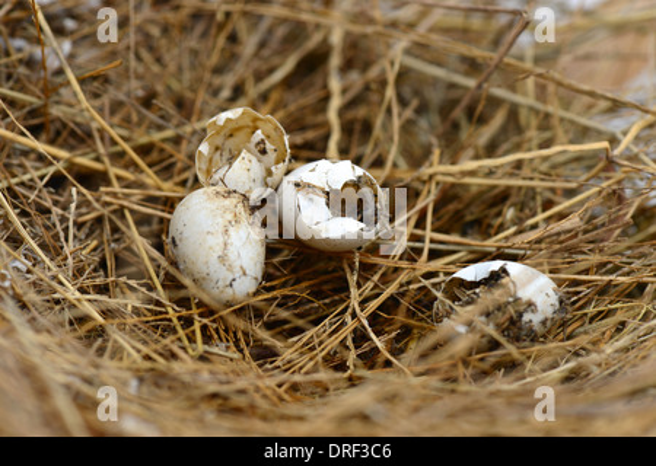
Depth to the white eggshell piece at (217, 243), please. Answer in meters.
0.256 meters.
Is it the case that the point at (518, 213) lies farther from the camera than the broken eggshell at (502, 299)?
Yes.
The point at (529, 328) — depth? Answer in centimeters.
25.4 centimeters.
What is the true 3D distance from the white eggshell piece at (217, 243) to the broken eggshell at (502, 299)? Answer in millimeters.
94 millimeters.
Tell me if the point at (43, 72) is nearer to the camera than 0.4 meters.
Yes.
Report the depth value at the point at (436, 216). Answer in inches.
12.3 inches.
